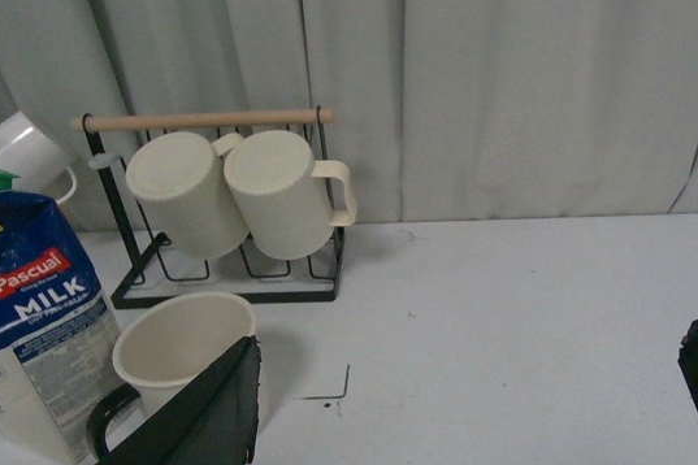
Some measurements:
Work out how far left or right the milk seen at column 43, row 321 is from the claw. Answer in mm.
239mm left
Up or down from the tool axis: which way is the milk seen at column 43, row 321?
down
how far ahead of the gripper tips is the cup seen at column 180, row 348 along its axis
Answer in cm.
22.4cm
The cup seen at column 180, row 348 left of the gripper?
yes
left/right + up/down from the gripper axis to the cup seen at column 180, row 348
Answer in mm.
187mm left; 218mm down
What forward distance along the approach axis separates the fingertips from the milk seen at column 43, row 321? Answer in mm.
174mm
